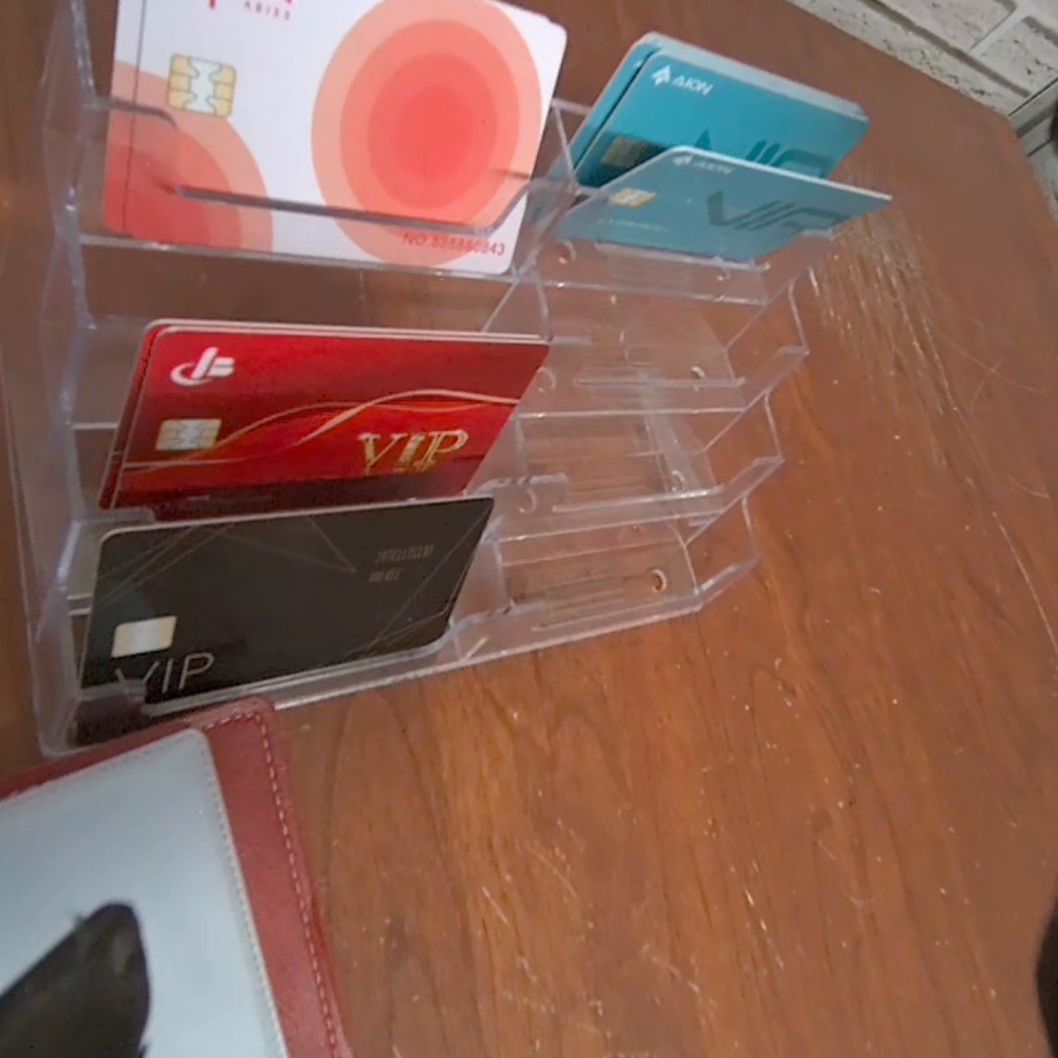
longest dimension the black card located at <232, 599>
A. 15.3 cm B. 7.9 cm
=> B
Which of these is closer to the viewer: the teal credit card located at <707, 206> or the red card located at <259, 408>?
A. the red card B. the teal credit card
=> A
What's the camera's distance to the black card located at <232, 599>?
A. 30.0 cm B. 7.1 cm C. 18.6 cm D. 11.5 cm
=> C
